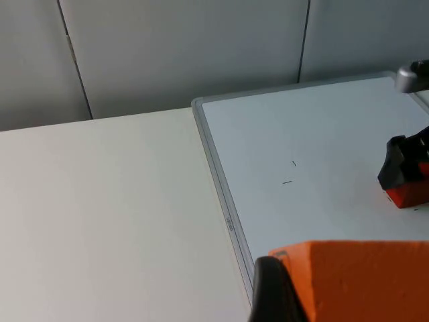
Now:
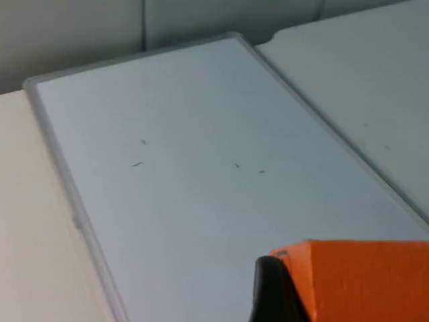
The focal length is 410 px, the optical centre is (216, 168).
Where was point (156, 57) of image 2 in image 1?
[310, 89]
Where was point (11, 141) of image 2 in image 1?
[180, 149]
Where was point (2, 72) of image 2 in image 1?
[177, 92]
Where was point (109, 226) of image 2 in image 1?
[257, 232]
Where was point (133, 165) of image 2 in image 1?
[281, 182]
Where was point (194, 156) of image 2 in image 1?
[342, 182]
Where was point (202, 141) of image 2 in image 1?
[350, 169]
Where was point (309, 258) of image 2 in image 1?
on the gripper
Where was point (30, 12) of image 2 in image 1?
[209, 42]
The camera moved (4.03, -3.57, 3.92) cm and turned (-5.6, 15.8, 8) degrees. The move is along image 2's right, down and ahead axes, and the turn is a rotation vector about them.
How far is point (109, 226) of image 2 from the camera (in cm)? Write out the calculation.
Same point in image 1: (257, 232)
Lens distortion: small
Without the rotation = (257, 232) rotated by (5.6, -15.8, -8) degrees = (149, 193)
Parallax in x = 149 - 109 = 40 px
Pixels from centre = 149 - 216 = -67 px
Depth = (focal length * move right - pixels from centre * move ahead) / parallax = (410 * 4.03 - (-67) * 3.92) / 40 = (1652.3 - (-262.64)) / 40 = 1914.94 / 40 = 47.9 cm
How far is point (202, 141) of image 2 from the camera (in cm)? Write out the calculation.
Same point in image 1: (350, 169)
Lens distortion: small
Without the rotation = (350, 169) rotated by (5.6, -15.8, -8) degrees = (229, 119)
Parallax in x = 229 - 202 = 27 px
Pixels from centre = 229 - 216 = 13 px
Depth = (focal length * move right - pixels from centre * move ahead) / parallax = (410 * 4.03 - 13 * 3.92) / 27 = (1652.3 - 50.96) / 27 = 1601.34 / 27 = 59.3 cm
